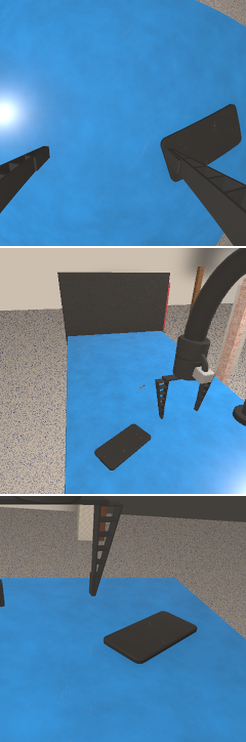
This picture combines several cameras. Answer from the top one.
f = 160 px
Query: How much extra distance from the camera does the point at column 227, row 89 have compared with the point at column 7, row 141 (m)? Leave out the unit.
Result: 0.037
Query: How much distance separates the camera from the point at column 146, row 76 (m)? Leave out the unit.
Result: 0.208
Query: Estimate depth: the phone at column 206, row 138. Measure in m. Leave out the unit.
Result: 0.221
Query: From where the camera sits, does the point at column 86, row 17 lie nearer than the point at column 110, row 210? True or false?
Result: true
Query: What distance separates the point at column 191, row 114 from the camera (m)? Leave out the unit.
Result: 0.223
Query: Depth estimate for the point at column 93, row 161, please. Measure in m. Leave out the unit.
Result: 0.211
